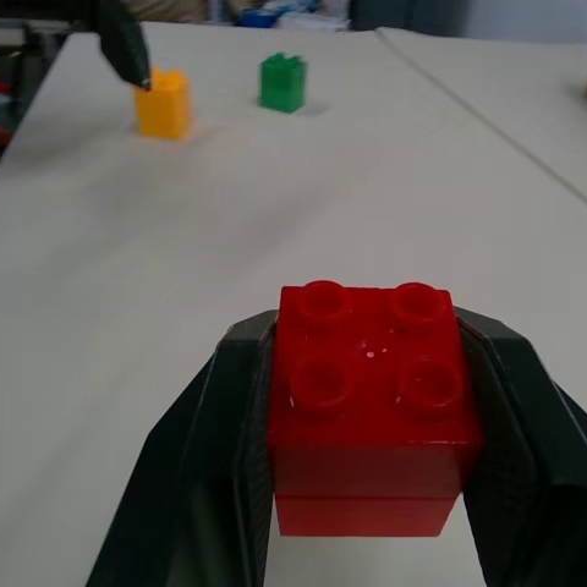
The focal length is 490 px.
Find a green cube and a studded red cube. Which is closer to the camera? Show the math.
Green cube: at (283, 82), depth ≈ 41.0 cm
Studded red cube: at (366, 405), depth ≈ 7.2 cm
Compare the depths: 7.2 < 41.0
Closer: studded red cube
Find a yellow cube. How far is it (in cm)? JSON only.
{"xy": [164, 103], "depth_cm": 33.5}
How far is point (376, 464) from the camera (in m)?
0.073
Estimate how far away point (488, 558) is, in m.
0.069
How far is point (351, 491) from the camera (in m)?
0.080
